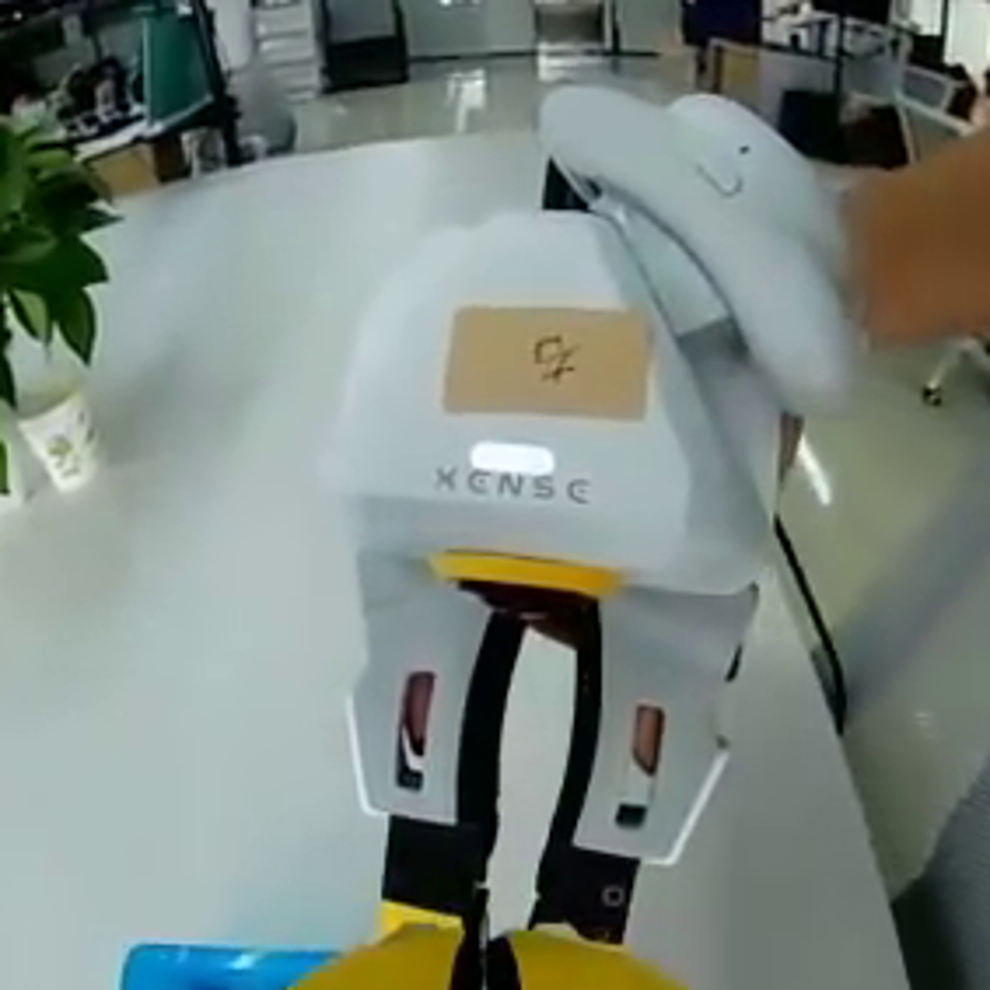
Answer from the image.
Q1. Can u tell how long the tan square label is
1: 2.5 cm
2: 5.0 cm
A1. 1

